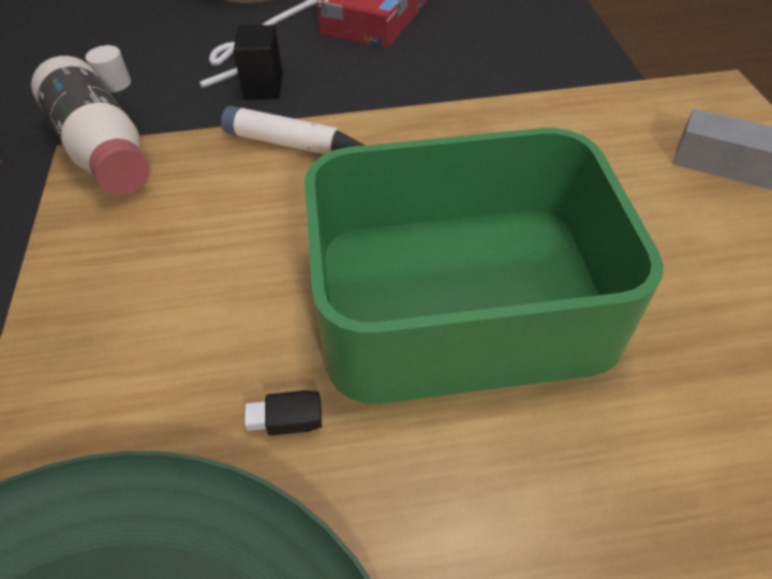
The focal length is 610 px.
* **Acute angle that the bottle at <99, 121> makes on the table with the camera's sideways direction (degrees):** 55°
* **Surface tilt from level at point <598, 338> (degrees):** 90°
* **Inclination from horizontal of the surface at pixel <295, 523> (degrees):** 40°
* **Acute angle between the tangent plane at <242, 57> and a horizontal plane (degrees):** 90°
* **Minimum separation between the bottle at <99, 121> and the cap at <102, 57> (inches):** 0.5 in
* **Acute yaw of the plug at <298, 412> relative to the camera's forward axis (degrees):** 85°
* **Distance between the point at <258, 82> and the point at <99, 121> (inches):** 4.5 in
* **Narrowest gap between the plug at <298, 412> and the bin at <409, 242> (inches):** 0.4 in
